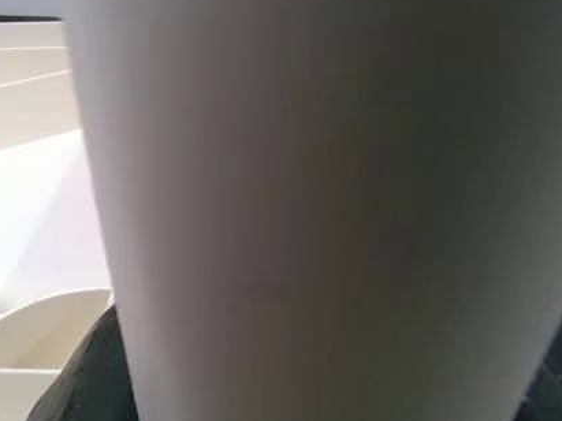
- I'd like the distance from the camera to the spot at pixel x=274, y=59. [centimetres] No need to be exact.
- 4 cm
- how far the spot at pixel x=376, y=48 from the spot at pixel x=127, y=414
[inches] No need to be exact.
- 2 in
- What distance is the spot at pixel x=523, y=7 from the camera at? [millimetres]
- 42 mm
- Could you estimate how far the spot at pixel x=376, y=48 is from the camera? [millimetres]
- 43 mm
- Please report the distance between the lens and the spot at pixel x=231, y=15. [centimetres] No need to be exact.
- 4 cm
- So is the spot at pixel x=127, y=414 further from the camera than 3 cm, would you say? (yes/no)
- yes
